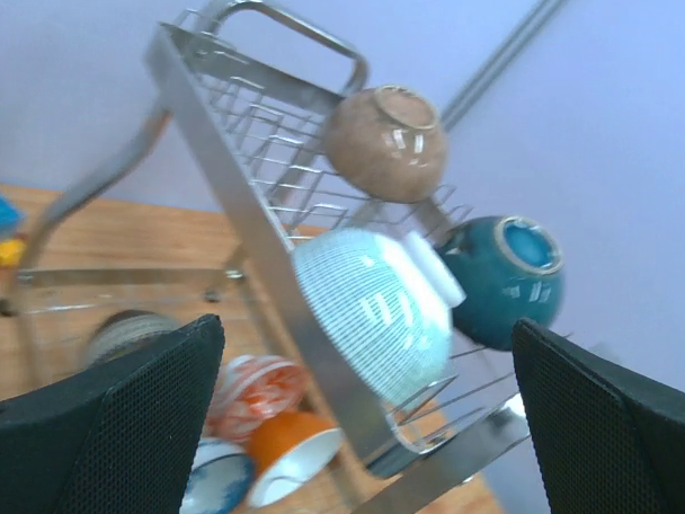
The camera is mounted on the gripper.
> Can you estimate how far the point at (660, 63) is from the point at (219, 14) (metres)? Format: JSON
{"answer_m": 0.675}
> Checking: how far is the point at (473, 441) from my camera right now (metres)? Format: JSON
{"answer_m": 0.239}
> How far do you reckon the point at (181, 226) is from the point at (473, 441) (metres)? Format: JSON
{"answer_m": 0.660}
> How far from the point at (608, 320) is the point at (432, 472) (metres)? Format: JSON
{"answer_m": 0.631}
> Measure how much further back the point at (608, 320) is relative to the point at (432, 472). Give it in metres. Format: JSON
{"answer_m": 0.503}
> Let me know whether the point at (219, 14) is farther from the camera than 0.6 m. Format: JSON
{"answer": false}
